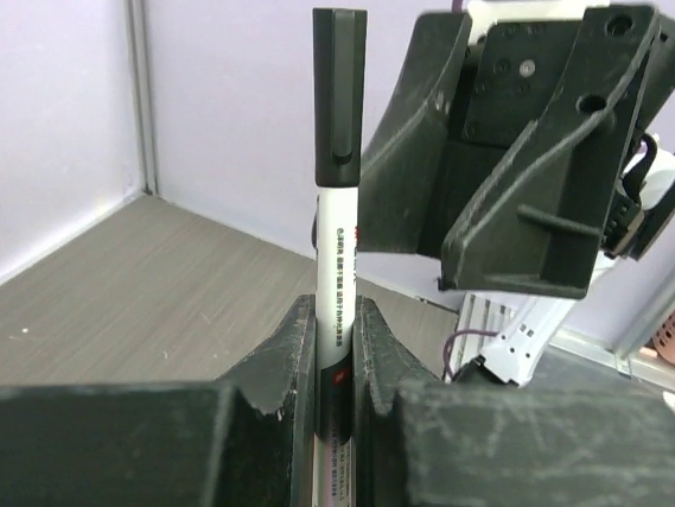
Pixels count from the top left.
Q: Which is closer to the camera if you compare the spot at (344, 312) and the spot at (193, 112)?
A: The spot at (344, 312) is nearer the lens.
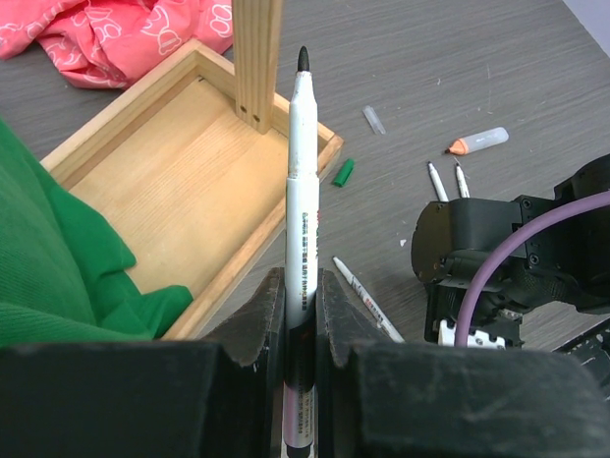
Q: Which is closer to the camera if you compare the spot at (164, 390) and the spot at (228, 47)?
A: The spot at (164, 390) is nearer the lens.
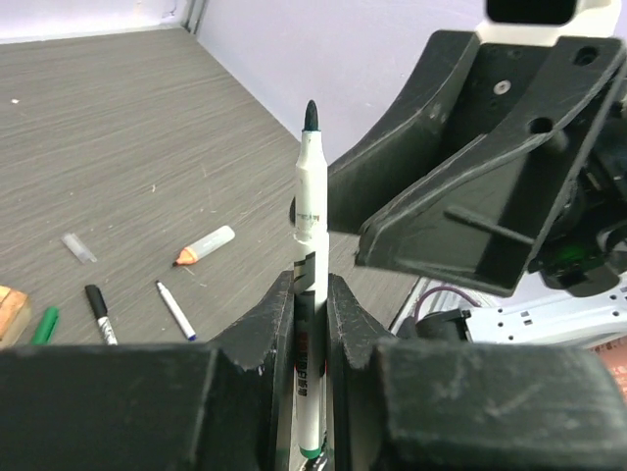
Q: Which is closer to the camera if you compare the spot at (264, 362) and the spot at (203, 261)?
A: The spot at (264, 362) is nearer the lens.
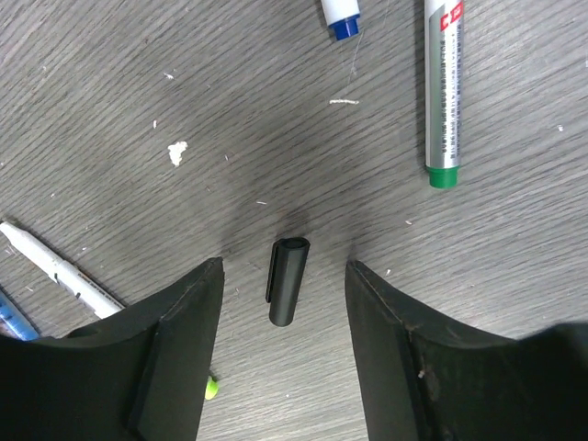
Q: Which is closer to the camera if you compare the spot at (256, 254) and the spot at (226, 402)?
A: The spot at (256, 254) is nearer the lens.
